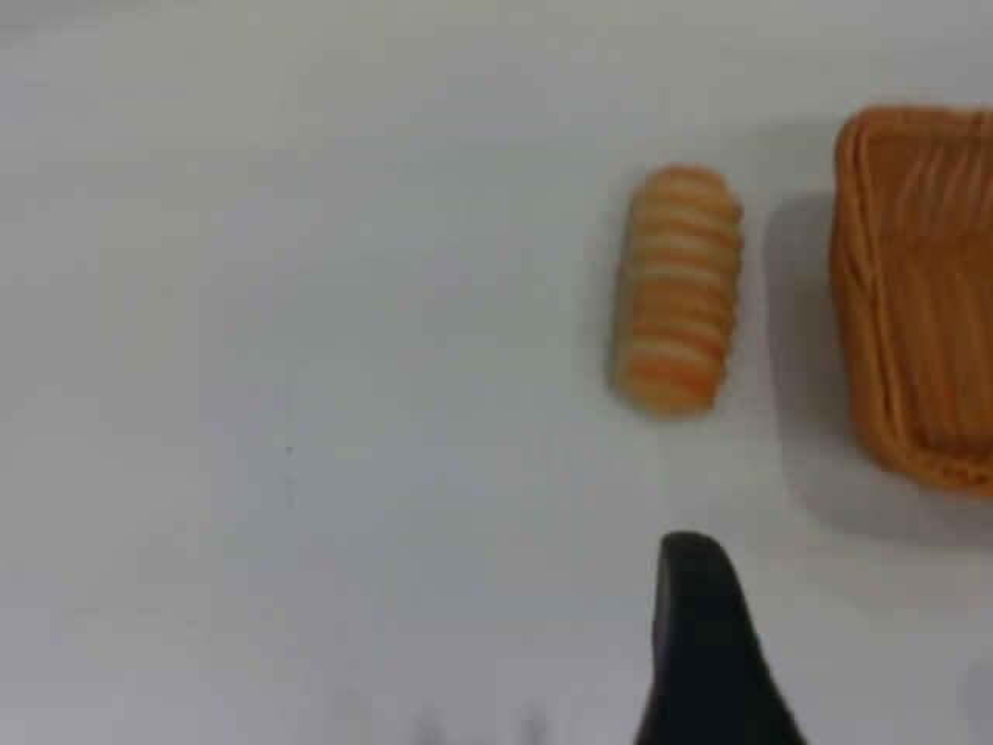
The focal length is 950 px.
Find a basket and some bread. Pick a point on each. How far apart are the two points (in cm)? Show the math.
Basket: at (911, 241), depth ≈ 53.4 cm
Bread: at (677, 283), depth ≈ 49.2 cm
Difference across the image ≈ 14.0 cm
Depth difference = 53.4 - 49.2 = 4.2 cm
Distance = √(difference across the image² + depth difference²) = √(14.0² + 4.2²) = 14.6 cm
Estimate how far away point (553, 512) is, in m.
0.487
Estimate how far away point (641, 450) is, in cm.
50.0
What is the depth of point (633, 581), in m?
0.475
